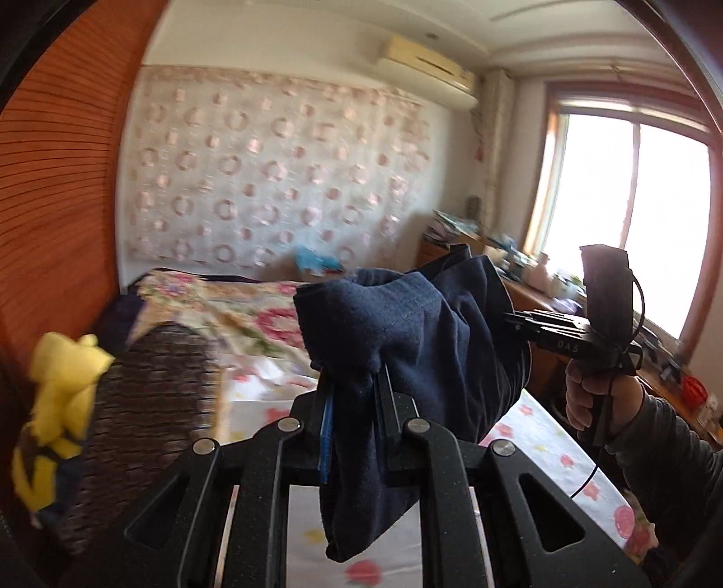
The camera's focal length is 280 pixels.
Depth reading at the wooden counter at <531, 294>? Report lengths in centimeters. Just the number. 142
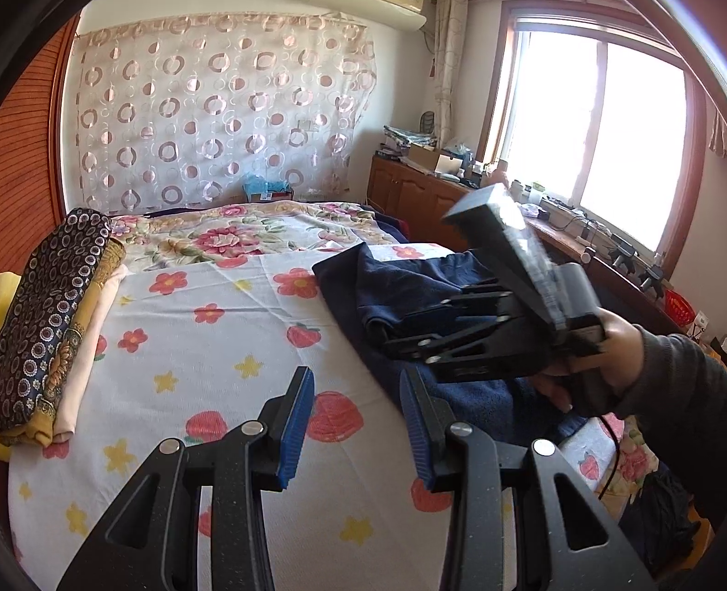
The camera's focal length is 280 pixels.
Depth reading at the floral quilt at <254, 236>? Report lengths in centimeters. Just the number. 104
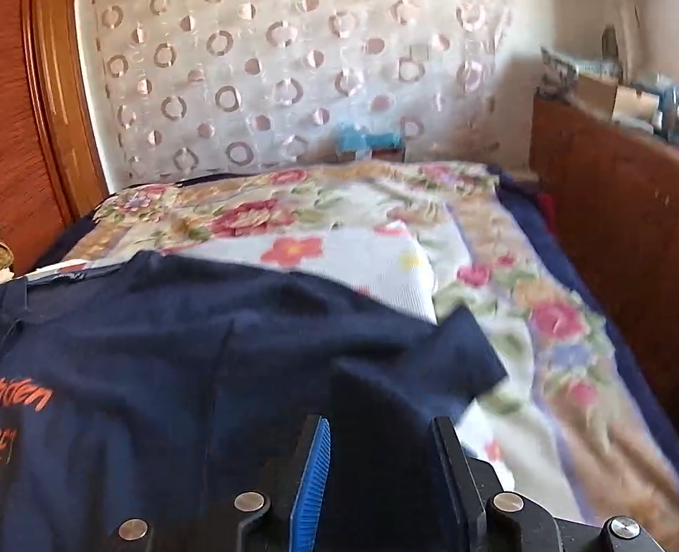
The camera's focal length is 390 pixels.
Depth reading at the cluttered wooden sideboard at <667, 216>? Report lengths in centimeters. Just the number. 90
